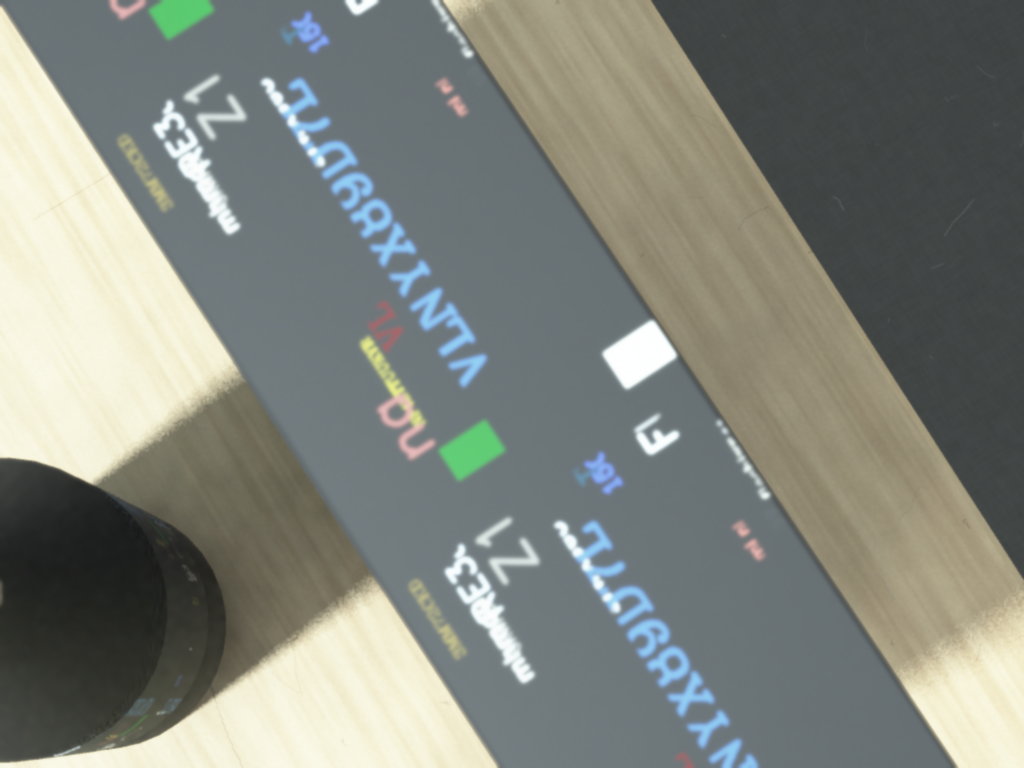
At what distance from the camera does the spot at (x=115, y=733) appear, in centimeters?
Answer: Approx. 56.4 cm.
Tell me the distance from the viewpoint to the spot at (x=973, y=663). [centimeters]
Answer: Approx. 66.0 cm.
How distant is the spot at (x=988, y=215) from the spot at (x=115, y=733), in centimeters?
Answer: Approx. 102.9 cm.
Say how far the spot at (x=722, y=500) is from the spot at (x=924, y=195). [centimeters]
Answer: Approx. 116.3 cm.
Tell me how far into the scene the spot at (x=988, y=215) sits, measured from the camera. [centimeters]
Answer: Approx. 151.6 cm.
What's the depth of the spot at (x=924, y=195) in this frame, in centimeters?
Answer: Approx. 151.7 cm.
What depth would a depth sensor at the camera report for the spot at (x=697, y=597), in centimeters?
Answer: Approx. 37.7 cm.
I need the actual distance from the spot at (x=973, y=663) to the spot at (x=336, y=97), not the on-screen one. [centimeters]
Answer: Approx. 32.7 cm.
